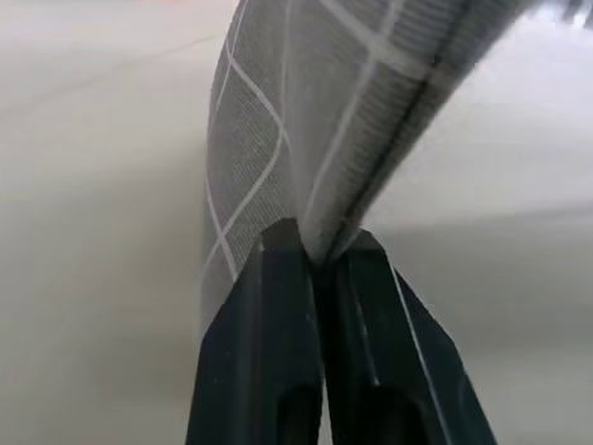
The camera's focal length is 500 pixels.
The distance between the lens and the grey plaid pouch @ x=373, y=65 is 7cm.
The grey plaid pouch @ x=373, y=65 and the spot at pixel x=261, y=84 sit about 5cm from each other.
The image puts the spot at pixel x=356, y=243 at a depth of 7cm.
The camera is separated from the spot at pixel x=348, y=296 by 7cm.
The distance between the lens and the spot at pixel x=378, y=244 is 7cm.
